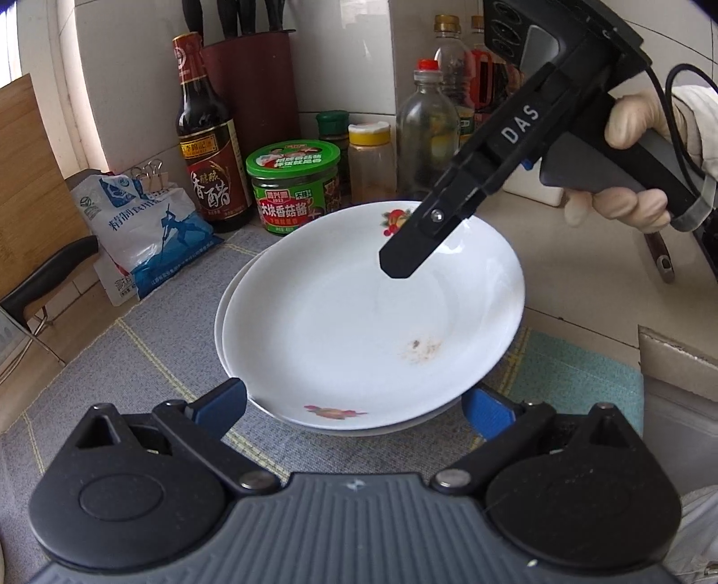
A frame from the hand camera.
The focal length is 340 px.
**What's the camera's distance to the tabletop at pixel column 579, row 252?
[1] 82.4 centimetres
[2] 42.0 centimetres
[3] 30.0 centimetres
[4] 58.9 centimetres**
[3]

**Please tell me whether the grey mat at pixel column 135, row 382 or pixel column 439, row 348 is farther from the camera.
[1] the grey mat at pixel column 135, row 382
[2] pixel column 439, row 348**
[1]

